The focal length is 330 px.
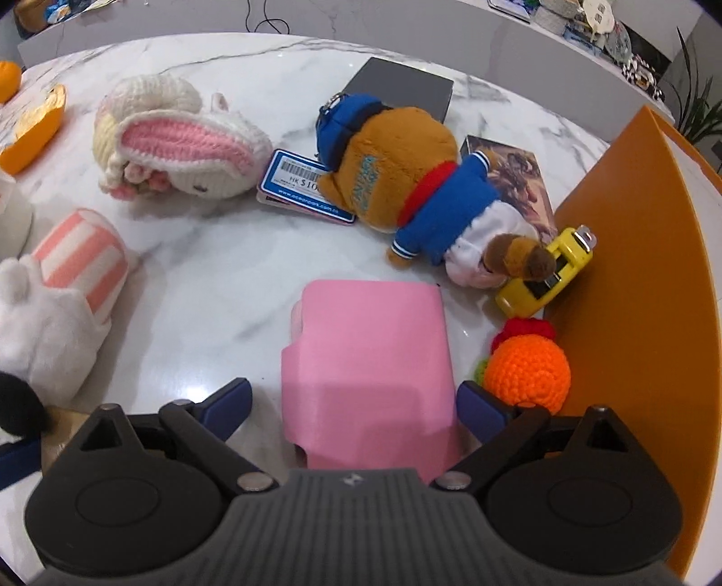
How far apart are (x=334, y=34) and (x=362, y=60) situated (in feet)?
3.12

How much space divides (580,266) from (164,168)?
21.1 centimetres

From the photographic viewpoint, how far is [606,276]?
130 millimetres

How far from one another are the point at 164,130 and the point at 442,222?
0.471 ft

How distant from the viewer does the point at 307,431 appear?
11.5 cm

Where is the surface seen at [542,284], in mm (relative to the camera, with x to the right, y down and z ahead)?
(86, -10, 140)

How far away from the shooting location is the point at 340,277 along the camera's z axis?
18.2cm

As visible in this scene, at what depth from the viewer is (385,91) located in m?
0.20

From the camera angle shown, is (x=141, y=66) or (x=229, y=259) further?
(x=141, y=66)

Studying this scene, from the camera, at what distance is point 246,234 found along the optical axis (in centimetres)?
18.7

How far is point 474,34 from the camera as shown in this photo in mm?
780

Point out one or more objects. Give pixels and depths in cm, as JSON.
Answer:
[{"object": "pink case", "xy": [368, 361], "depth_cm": 12.7}]

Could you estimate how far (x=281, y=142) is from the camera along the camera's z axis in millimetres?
217

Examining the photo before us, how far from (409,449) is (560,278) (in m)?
0.10

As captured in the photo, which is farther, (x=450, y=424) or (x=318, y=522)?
(x=450, y=424)

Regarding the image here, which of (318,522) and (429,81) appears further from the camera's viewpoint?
(429,81)

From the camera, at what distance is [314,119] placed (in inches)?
9.00

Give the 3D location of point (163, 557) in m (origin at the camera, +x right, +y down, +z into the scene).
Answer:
(-0.029, 0.038, 0.034)
